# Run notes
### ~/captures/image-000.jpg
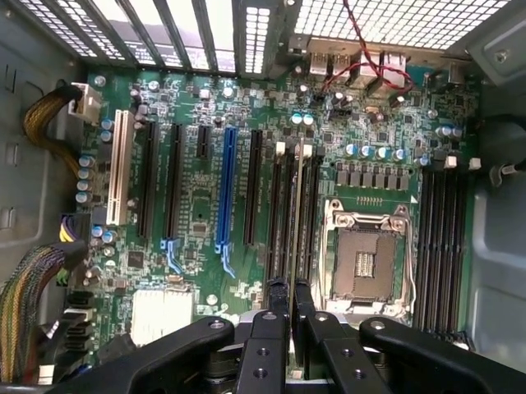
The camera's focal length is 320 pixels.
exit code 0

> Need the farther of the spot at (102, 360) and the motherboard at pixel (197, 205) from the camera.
The motherboard at pixel (197, 205).
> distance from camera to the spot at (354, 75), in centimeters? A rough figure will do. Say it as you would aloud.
Twenty-five centimetres.
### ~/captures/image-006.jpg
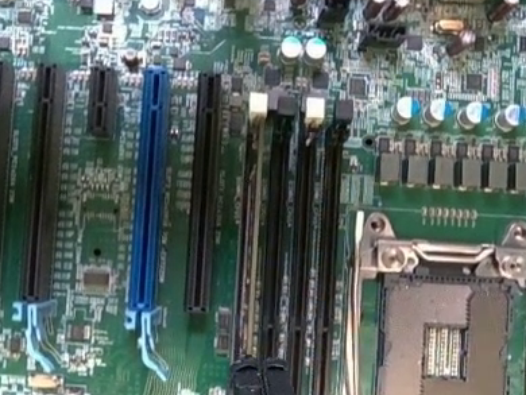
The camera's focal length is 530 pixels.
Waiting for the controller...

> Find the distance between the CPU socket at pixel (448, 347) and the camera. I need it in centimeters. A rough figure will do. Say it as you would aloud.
Twenty-one centimetres.
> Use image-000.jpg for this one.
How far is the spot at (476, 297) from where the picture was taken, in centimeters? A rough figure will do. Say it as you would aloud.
Twenty-six centimetres.
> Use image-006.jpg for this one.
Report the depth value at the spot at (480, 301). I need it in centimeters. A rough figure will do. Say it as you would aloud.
Twenty-one centimetres.
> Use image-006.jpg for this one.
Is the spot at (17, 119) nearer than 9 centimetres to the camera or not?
No.
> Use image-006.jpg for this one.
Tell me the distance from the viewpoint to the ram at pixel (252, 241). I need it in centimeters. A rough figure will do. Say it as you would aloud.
Twenty centimetres.
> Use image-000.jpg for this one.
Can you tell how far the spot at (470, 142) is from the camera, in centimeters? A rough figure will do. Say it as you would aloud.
Twenty-seven centimetres.
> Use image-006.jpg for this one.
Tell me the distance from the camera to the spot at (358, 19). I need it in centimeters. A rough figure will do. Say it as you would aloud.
Twenty-two centimetres.
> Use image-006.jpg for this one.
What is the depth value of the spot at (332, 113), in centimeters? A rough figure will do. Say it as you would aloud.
Twenty-one centimetres.
